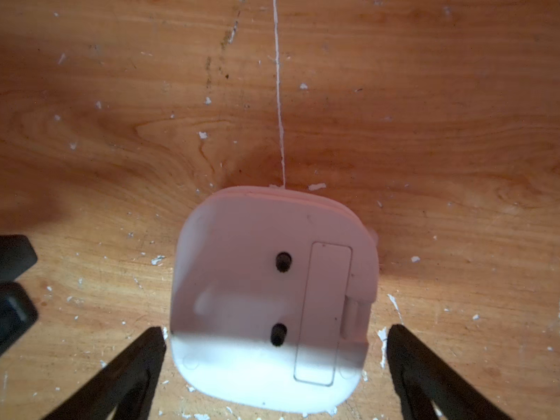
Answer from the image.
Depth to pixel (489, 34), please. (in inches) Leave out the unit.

5.1

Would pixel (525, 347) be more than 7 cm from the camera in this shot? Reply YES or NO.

YES

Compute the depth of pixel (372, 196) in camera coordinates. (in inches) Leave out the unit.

5.4

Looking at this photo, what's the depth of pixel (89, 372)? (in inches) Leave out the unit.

6.0

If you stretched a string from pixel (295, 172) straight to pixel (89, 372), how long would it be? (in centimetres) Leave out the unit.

17.9

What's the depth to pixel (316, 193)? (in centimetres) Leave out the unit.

13.8

